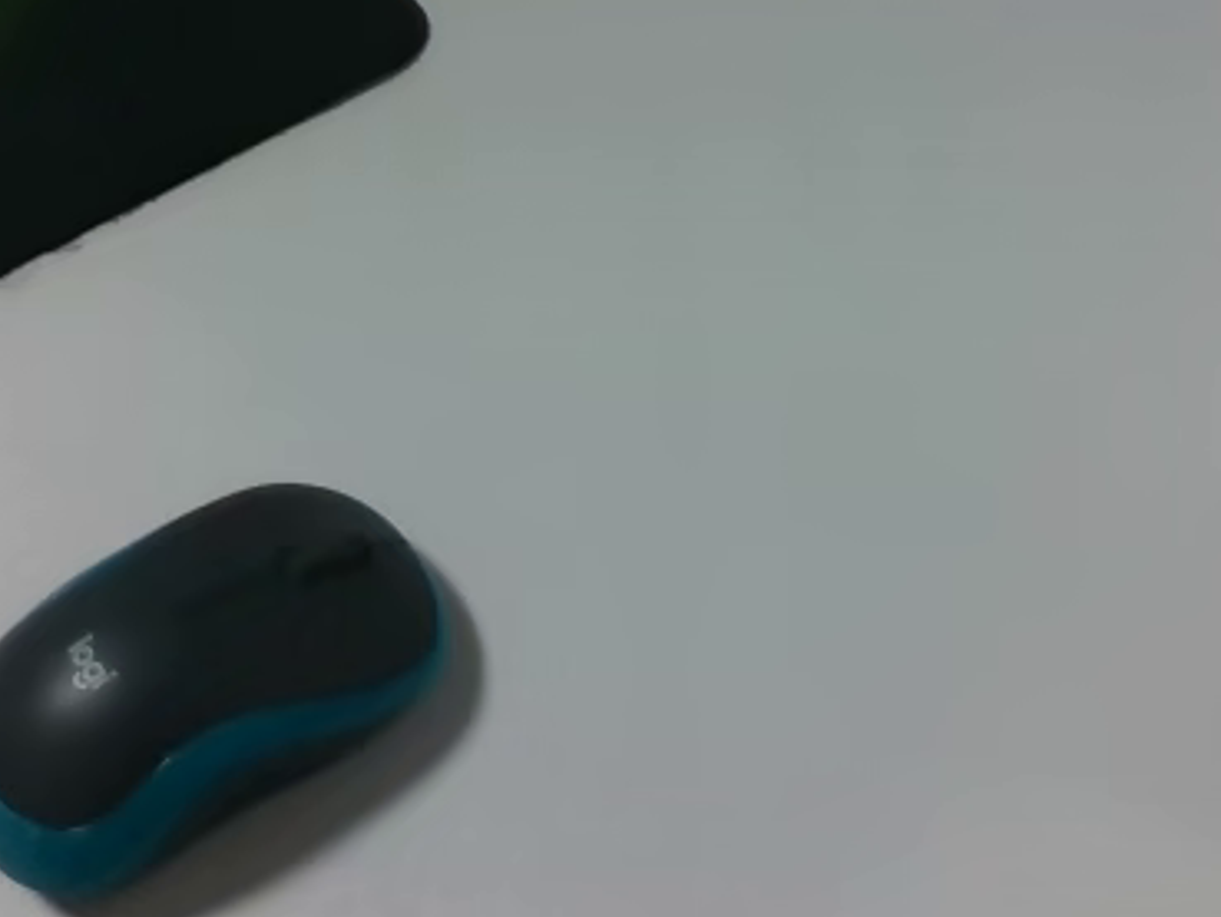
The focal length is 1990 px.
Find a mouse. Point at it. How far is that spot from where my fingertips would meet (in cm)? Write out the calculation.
Where the fingertips would meet: pixel (647, 806), depth ≈ 12.0 cm
Mouse: pixel (213, 663), depth ≈ 37.2 cm
Ahead = object depth - fingertip depth = 37.2 - 12.0 = 25.2 cm
Right of the fingertips ≈ -7.1 cm
Down from the fingertips ≈ 3.8 cm
Straight-line distance = √(ahead² + right² + down²) = √(25.2² + (-7.1)² + 3.8²) = 26.5 cm
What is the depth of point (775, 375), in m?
0.45
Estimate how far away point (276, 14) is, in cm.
52.7
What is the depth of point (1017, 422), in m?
0.43
